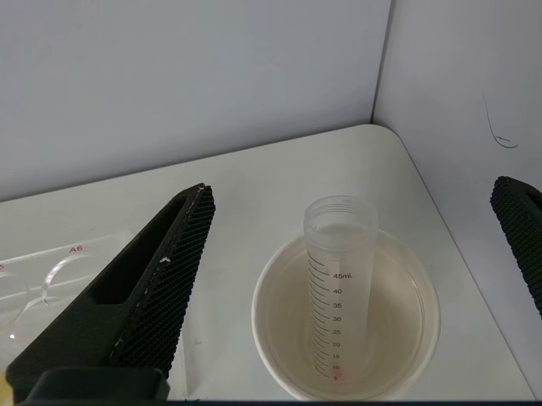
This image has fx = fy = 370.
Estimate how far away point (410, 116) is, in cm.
27.6
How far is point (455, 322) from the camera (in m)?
0.239
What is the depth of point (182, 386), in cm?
21.4
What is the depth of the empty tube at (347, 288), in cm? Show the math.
Actual size: about 2.7 cm
Edge pixels: (308, 288), (370, 288)
Size in the image = 370 - 308 = 62 px
Distance from the camera = focal length * actual size / size in the image = 370 * 2.7 / 62 = 16.1 cm
